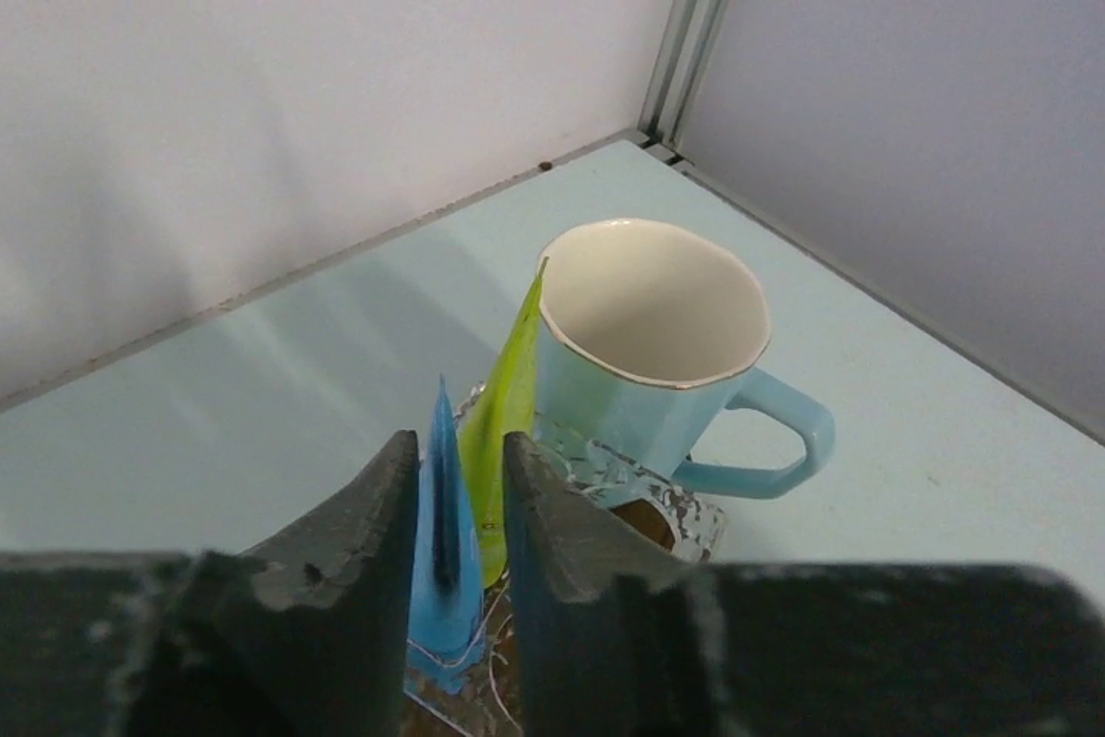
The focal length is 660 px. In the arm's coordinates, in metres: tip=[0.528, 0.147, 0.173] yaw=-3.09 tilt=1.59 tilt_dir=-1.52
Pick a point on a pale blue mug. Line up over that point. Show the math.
Pale blue mug: pixel (657, 323)
Where the gripper would land: (458, 669)
Error right in the picture ≈ 0.079 m
Error up in the picture ≈ 0.101 m
Picture right, in the arm's axes = (cos(yaw), sin(yaw)) = (cos(-3.09), sin(-3.09)) = (-0.999, -0.052)
Picture up, in the arm's axes = (-sin(yaw), cos(yaw)) = (0.052, -0.999)
Move = error right * picture right + error up * picture up = 0.079 * (-0.999, -0.052) + 0.101 * (0.052, -0.999) = (-0.074, -0.105) m
Goal = tip + move = (0.528, 0.147) + (-0.074, -0.105) = (0.454, 0.042) m
Distance to move = sqrt((-0.074)^2 + (-0.105)^2) = 0.128 m
Lined up before the move (within 0.02 m)? 0.128 >= 0.02, so no
